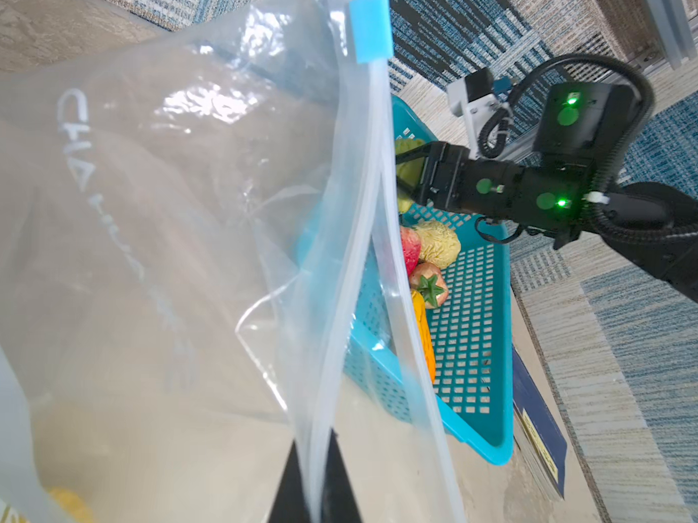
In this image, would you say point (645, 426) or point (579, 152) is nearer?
point (579, 152)

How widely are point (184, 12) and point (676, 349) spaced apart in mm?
877

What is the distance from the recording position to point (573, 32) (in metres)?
0.584

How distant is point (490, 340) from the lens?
41.2 cm

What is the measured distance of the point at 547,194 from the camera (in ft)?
1.102

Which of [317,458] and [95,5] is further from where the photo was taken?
[95,5]

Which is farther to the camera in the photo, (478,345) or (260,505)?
(478,345)

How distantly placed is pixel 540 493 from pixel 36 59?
0.768m

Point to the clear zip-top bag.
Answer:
(165,222)

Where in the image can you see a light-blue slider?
(369, 27)

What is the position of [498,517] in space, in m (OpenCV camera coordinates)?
(0.180, 0.292, 0.441)

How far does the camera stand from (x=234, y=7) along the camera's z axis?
41.3cm

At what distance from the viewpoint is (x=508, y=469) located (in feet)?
1.621

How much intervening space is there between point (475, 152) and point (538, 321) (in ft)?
1.647

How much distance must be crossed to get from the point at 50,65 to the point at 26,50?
19mm

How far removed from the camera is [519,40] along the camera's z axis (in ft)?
1.889

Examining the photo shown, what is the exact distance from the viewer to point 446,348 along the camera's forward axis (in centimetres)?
43.9

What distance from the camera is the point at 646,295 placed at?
0.643m

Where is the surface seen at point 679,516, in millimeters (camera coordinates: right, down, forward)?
(510, 369, 591)
